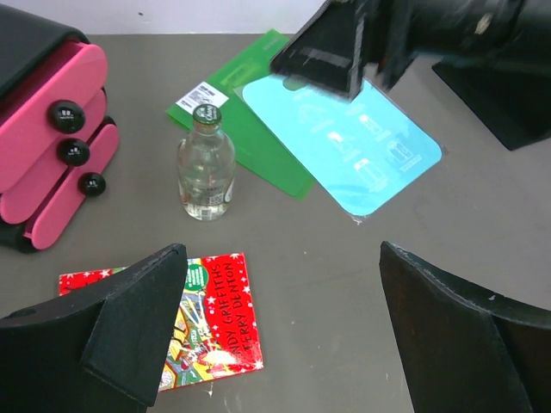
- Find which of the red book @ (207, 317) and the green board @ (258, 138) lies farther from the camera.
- The green board.
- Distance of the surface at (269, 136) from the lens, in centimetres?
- 53.5 cm.
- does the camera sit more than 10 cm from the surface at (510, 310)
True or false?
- False.
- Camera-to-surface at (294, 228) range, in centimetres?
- 46.2 cm.
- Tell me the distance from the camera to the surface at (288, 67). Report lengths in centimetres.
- 25.3 cm.
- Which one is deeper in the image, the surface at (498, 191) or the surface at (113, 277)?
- The surface at (498, 191).
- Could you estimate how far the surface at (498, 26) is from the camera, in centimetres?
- 18.9 cm.
